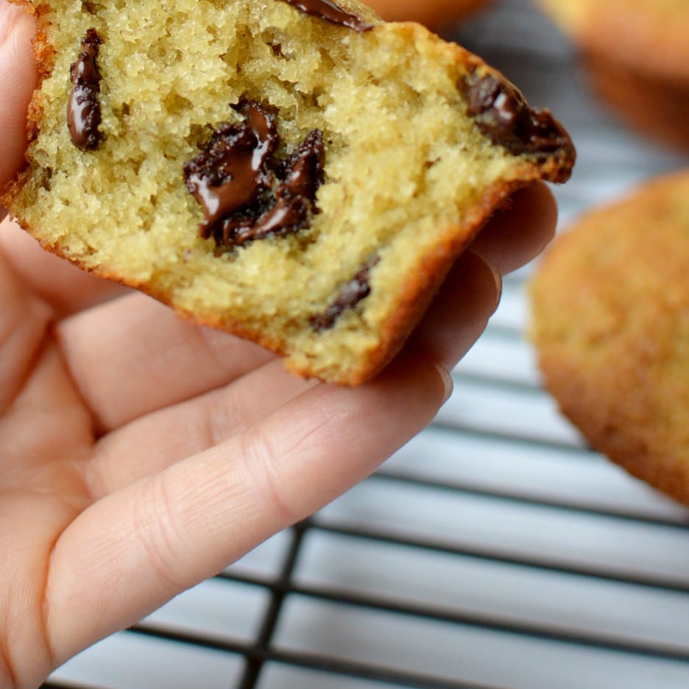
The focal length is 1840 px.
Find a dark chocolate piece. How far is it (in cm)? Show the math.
Pixel: (255, 180)
Endpoints: (200, 229), (322, 135)
Apparent size = sqrt((322 - 200)^2 + (229 - 135)^2) = 154 px
Real size: about 1.6 cm
Depth = focal length * real size / apparent size = 1840 * 1.6 / 154 = 19.1 cm
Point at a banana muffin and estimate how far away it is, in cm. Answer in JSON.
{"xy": [250, 131], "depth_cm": 19.9}
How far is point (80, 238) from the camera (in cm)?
19.7
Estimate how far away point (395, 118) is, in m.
0.196
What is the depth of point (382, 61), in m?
0.196
